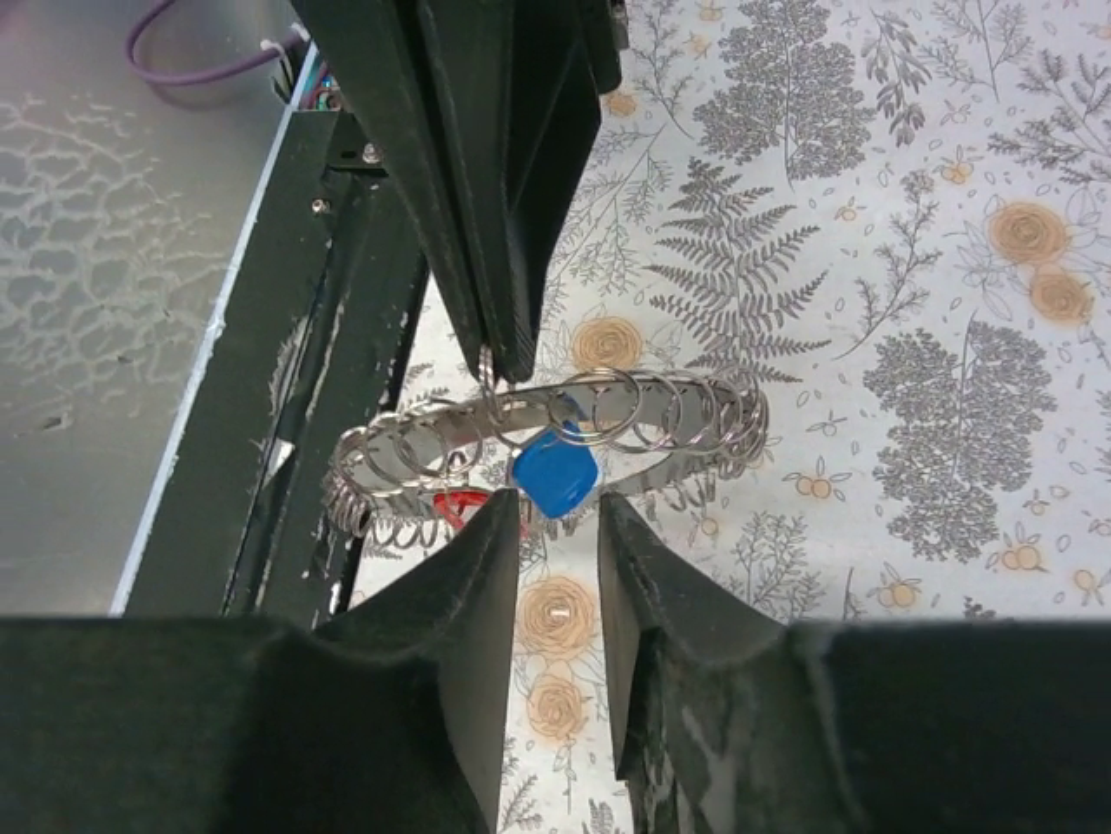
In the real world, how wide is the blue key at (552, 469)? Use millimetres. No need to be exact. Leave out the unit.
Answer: 21
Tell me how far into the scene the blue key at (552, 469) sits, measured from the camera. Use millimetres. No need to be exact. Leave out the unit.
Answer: 171
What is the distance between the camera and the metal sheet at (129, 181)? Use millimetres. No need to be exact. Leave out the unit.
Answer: 474
